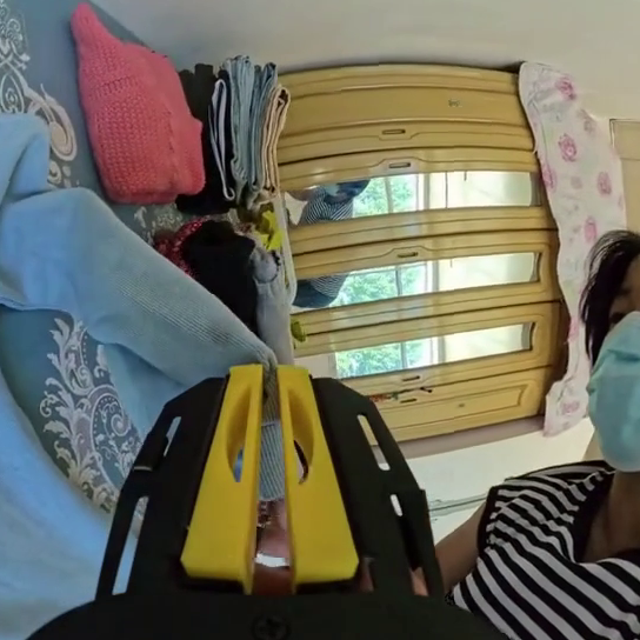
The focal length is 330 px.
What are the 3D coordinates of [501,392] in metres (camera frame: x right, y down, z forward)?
(1.103, 0.388, 1.803)

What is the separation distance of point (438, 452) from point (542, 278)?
46.18 inches

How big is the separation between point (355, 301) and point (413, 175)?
624 millimetres

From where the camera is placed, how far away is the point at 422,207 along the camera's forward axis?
139.9 cm

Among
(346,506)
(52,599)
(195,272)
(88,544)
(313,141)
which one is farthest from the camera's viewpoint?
(313,141)

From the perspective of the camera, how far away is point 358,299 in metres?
1.571

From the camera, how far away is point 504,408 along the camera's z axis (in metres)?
1.860

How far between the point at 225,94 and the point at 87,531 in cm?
93.6

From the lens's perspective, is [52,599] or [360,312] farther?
[360,312]

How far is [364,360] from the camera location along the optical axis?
1682mm

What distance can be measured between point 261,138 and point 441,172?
828 mm

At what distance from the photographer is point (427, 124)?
3.909ft

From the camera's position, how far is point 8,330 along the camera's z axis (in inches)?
8.95

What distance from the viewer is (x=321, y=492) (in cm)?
7.1

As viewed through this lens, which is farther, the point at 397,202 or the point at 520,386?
the point at 520,386

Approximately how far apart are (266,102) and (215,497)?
907 mm

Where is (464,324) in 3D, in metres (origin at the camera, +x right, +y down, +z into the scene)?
(0.730, 0.002, 1.607)

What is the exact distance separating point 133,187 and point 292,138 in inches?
35.33

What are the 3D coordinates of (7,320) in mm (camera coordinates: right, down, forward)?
(-299, -15, 228)

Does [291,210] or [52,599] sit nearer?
[52,599]

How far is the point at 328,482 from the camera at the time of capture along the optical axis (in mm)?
74

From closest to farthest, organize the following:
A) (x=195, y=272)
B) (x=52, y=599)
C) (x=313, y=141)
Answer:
(x=52, y=599)
(x=195, y=272)
(x=313, y=141)

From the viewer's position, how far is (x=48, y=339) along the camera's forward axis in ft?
0.927
